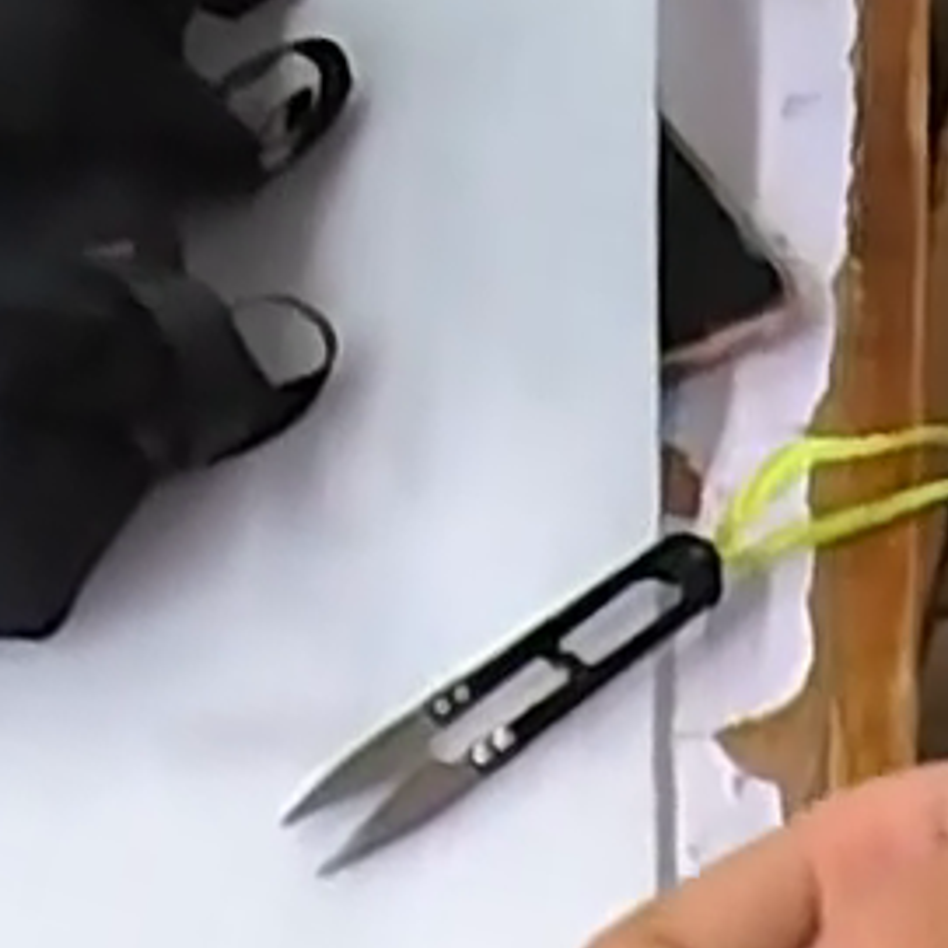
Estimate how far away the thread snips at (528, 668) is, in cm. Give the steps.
Edge pixels: (287, 824), (700, 534)
Actual size ≈ 10.4 cm
Size in pixels = √((700 - 287)² + (824 - 534)²) = 505 px
Focal length ≈ 2280 px
Depth = focal length × actual size / size in pixels = 2280 × 10.4 / 505 = 47.0 cm
